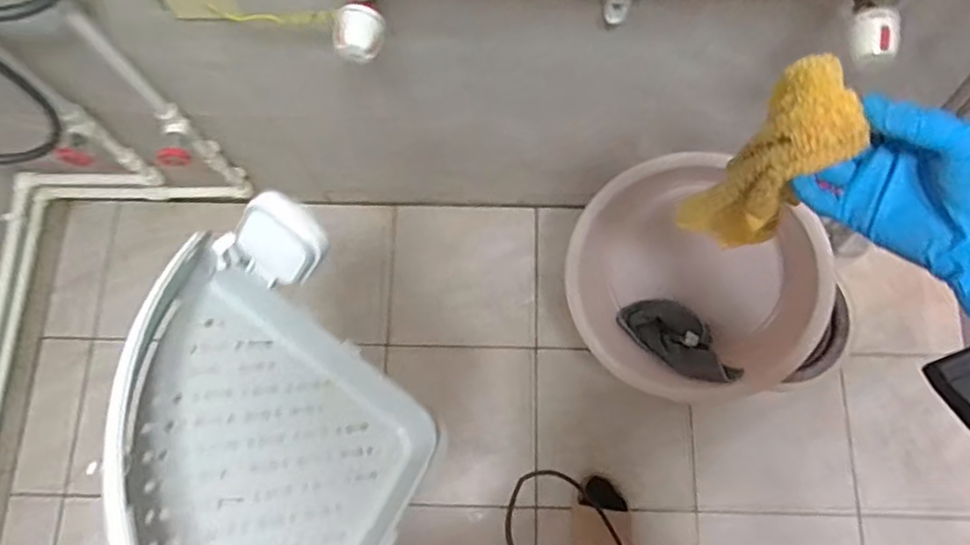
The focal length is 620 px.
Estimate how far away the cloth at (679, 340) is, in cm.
99.2
